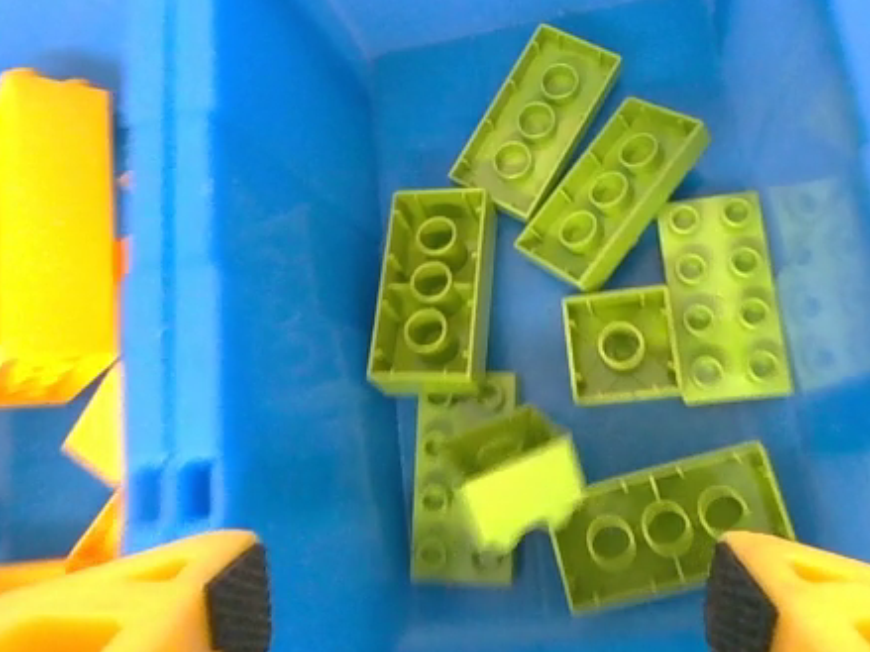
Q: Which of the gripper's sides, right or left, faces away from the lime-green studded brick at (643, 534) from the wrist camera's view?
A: Left
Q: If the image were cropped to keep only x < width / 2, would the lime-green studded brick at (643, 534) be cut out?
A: Yes
